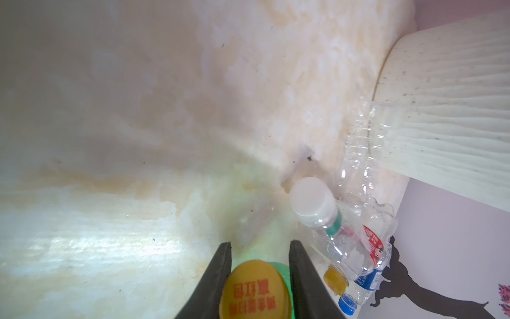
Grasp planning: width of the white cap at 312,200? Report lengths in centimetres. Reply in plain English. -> About 3.7 cm across.
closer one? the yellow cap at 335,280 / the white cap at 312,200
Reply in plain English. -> The white cap is closer to the camera.
